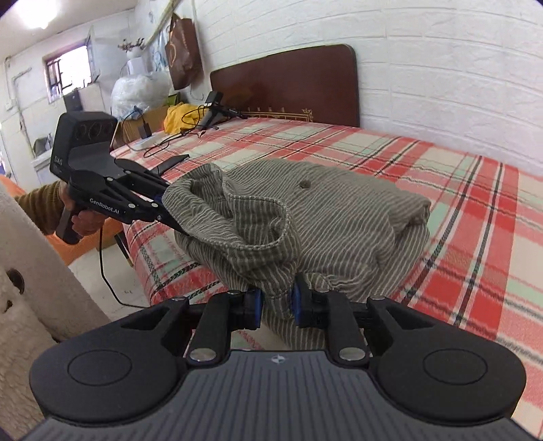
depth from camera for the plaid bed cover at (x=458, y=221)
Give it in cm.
26.5
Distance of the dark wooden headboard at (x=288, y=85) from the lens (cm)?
78.3
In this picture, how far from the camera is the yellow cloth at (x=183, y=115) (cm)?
104.5
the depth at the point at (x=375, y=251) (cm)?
15.1
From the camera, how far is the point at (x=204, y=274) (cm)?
25.7
